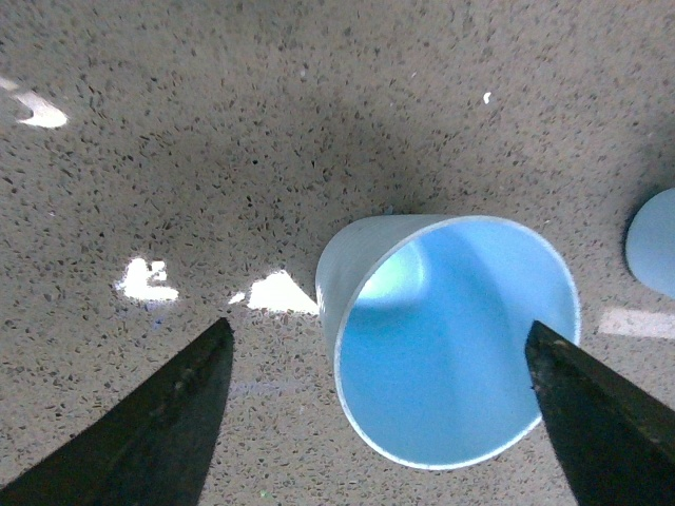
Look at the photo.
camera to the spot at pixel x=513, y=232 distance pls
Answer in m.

Approximately 0.121m

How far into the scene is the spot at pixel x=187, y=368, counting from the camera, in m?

Approximately 0.080m

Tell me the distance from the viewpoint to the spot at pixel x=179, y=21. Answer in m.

Approximately 0.162m

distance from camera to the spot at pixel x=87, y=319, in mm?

Approximately 173mm

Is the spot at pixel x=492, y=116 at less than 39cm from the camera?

Yes

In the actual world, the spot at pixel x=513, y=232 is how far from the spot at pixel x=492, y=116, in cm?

Approximately 10.2cm

